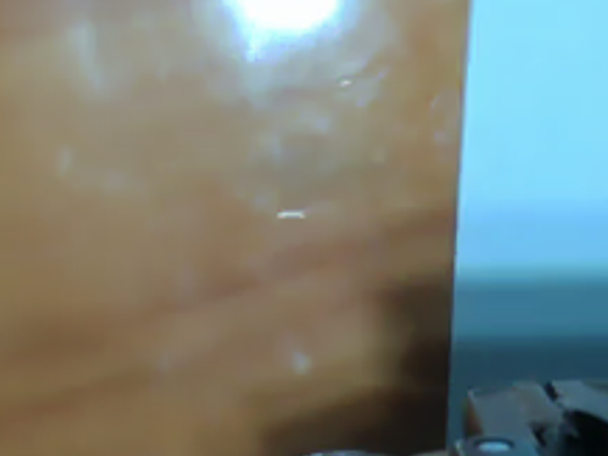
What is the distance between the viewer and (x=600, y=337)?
1.197ft

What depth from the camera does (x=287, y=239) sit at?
0.36 metres

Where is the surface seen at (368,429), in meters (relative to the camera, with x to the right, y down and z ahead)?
(0.019, 0.058, 0.368)

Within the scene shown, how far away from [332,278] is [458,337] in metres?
0.04

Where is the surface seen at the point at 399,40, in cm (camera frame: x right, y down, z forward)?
(2.7, -5.4, 36.0)

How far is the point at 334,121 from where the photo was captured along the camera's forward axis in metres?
0.36

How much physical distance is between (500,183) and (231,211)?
3.05 inches

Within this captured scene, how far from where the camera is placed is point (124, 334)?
14.48 inches

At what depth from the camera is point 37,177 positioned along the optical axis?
365mm

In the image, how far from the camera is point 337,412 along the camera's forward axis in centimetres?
36.8

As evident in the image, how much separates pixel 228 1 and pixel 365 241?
0.08 m

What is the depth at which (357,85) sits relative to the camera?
14.22 inches

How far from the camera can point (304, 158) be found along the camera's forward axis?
363 millimetres

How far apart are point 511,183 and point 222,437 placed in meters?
0.11

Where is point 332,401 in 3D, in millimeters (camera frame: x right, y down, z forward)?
(8, 50, 368)

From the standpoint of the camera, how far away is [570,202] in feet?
1.19

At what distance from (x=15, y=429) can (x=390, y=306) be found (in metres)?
0.11

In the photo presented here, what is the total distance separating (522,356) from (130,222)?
0.390 feet
